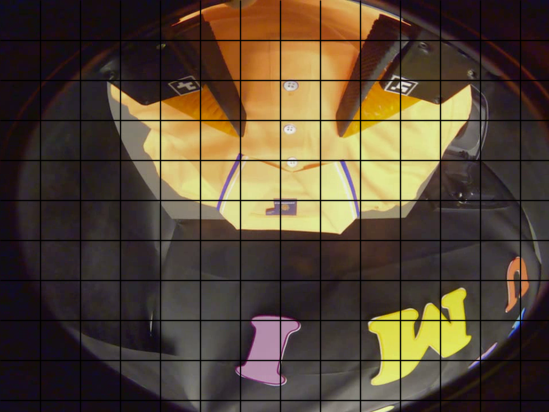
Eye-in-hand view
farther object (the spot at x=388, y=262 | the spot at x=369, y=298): spot at x=388, y=262
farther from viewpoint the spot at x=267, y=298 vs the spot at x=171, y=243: spot at x=171, y=243
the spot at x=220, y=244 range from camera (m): 0.619
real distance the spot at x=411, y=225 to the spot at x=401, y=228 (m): 0.048
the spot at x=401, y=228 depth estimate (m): 0.548
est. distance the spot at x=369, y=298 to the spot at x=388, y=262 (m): 0.147
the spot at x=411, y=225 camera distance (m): 0.542
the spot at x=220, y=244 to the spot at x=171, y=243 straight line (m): 0.187
